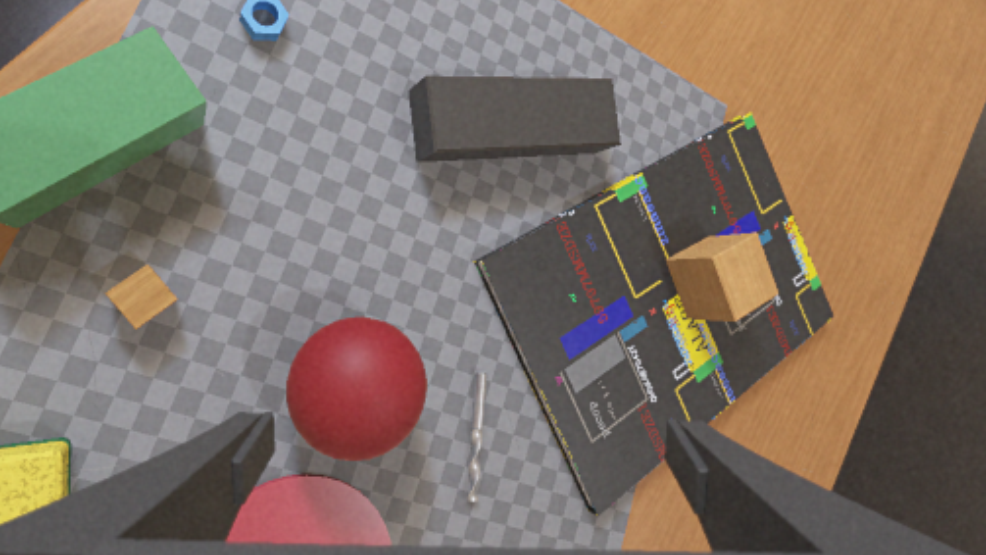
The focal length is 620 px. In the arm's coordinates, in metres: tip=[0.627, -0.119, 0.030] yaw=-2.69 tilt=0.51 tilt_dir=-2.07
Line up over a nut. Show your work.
Nut: at (263, 4)
Spot straight below the gripper: (355, 375)
Offset right in the image ≈ -0.040 m
Offset up in the image ≈ 0.170 m
Image right, in the arm's axes = (cos(yaw), sin(yaw)) = (cos(-2.69), sin(-2.69)) = (-0.900, -0.436)
Image up, in the arm's axes = (-sin(yaw), cos(yaw)) = (0.436, -0.900)
Move = offset right · image right + offset up · image up = -0.040 · (-0.900, -0.436) + 0.170 · (0.436, -0.900) = (0.110, -0.136) m
Target = tip + move = (0.627, -0.119) + (0.110, -0.136) = (0.737, -0.255) m
Length of the move = √(0.110² + (-0.136)²) = 0.175 m
Already lined up (within 0.02 m)? 0.175 ≥ 0.02, so no
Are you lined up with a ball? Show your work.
Ball: at (355, 389)
Spot straight below the gripper: (355, 375)
Offset right in the image ≈ 0.000 m
Offset up in the image ≈ -0.005 m
Image right, in the arm's axes = (cos(yaw), sin(yaw)) = (cos(-2.69), sin(-2.69)) = (-0.900, -0.436)
Image up, in the arm's axes = (-sin(yaw), cos(yaw)) = (0.436, -0.900)
Move = offset right · image right + offset up · image up = 0.000 · (-0.900, -0.436) + (-0.005) · (0.436, -0.900) = (-0.002, 0.005) m
Target = tip + move = (0.627, -0.119) + (-0.002, 0.005) = (0.625, -0.114) m
Length of the move = √((-0.002)² + 0.005²) = 0.005 m
Lined up (within 0.02 m)? 0.005 < 0.02, so yes
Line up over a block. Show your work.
Block: at (142, 297)
Spot straight below the gripper: (355, 375)
Offset right in the image ≈ -0.080 m
Offset up in the image ≈ 0.029 m
Image right, in the arm's axes = (cos(yaw), sin(yaw)) = (cos(-2.69), sin(-2.69)) = (-0.900, -0.436)
Image up, in the arm's axes = (-sin(yaw), cos(yaw)) = (0.436, -0.900)
Move = offset right · image right + offset up · image up = -0.080 · (-0.900, -0.436) + 0.029 · (0.436, -0.900) = (0.085, 0.009) m
Target = tip + move = (0.627, -0.119) + (0.085, 0.009) = (0.712, -0.110) m
Length of the move = √(0.085² + 0.009²) = 0.085 m
Already lined up (within 0.02 m)? 0.085 ≥ 0.02, so no
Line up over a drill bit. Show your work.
Drill bit: at (477, 432)
Spot straight below the gripper: (355, 375)
Offset right in the image ≈ 0.080 m
Offset up in the image ≈ -0.039 m
Image right, in the arm's axes = (cos(yaw), sin(yaw)) = (cos(-2.69), sin(-2.69)) = (-0.900, -0.436)
Image up, in the arm's axes = (-sin(yaw), cos(yaw)) = (0.436, -0.900)
Move = offset right · image right + offset up · image up = 0.080 · (-0.900, -0.436) + (-0.039) · (0.436, -0.900) = (-0.089, 0.000) m
Target = tip + move = (0.627, -0.119) + (-0.089, 0.000) = (0.538, -0.119) m
Length of the move = √((-0.089)² + 0.000²) = 0.089 m
Already lined up (within 0.02 m)? 0.089 ≥ 0.02, so no
